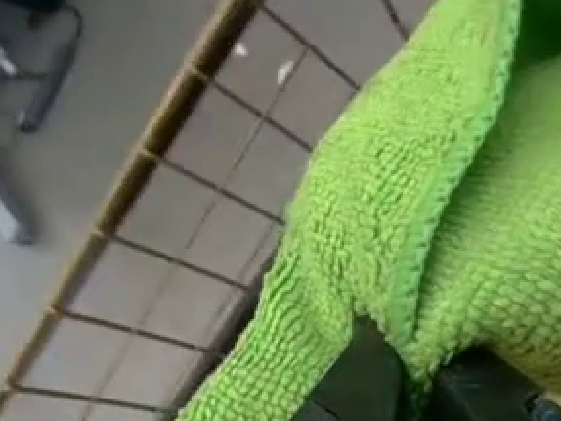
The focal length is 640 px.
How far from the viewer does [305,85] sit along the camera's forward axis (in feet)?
4.784

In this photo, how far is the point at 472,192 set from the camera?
0.095 metres

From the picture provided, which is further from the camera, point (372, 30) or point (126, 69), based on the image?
point (126, 69)

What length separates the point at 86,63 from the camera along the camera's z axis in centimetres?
203.7

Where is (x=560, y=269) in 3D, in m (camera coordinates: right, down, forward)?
(0.038, 0.008, 0.083)

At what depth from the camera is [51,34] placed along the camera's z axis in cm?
218.0

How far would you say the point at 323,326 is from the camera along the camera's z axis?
105 mm

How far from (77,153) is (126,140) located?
0.198 metres

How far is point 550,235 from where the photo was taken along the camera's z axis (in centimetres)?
8.4

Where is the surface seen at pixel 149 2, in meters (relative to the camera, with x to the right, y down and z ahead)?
(-0.377, -0.606, 1.944)

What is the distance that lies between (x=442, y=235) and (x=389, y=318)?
15 millimetres

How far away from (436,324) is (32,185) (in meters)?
2.077

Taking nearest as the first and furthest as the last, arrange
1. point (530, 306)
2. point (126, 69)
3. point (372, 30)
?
point (530, 306) → point (372, 30) → point (126, 69)

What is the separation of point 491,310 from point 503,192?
0.019 m

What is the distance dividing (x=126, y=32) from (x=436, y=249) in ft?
6.574

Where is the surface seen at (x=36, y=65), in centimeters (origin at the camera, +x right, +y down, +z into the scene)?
(-78.9, -46.8, 218.2)

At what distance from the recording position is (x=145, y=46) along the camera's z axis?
1.900 meters

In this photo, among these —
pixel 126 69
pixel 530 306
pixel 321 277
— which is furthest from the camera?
pixel 126 69

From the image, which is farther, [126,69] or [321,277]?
[126,69]

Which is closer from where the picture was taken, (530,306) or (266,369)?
(530,306)

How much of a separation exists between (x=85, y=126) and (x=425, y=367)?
1.971 m

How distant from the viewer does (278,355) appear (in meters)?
0.108

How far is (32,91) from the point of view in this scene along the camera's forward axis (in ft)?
7.063
